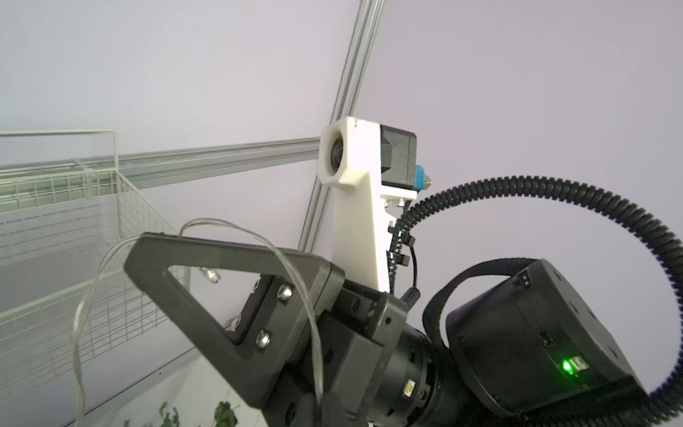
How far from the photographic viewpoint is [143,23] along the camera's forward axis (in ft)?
1.067

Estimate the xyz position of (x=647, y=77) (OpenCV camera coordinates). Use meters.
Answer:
(0.386, -0.159, 0.435)

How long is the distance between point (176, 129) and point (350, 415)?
0.398m

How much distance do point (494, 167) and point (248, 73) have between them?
415mm

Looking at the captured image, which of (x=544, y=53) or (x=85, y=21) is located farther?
(x=544, y=53)

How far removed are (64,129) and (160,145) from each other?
0.101 meters

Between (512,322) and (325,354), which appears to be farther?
(512,322)

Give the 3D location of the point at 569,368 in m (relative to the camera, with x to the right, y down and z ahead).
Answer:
(0.098, 0.063, 0.139)

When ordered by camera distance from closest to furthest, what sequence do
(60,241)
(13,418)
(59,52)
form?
(59,52), (60,241), (13,418)

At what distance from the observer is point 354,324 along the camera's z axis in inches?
5.28

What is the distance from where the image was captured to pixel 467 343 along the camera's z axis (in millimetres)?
168

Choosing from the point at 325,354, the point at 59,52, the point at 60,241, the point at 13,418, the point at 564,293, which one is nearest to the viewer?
the point at 325,354

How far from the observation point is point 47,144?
301 mm

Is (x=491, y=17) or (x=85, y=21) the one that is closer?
(x=85, y=21)

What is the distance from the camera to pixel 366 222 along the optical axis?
163 millimetres

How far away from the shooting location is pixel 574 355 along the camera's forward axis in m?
0.138

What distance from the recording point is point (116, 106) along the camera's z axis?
33.6 centimetres

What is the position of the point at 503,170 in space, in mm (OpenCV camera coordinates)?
(265, -64, 547)

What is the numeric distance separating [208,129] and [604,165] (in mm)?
560

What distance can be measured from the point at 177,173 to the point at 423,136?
42.3cm

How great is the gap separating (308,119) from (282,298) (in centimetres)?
52.2

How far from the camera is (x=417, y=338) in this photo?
17.7cm

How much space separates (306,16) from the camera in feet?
1.639
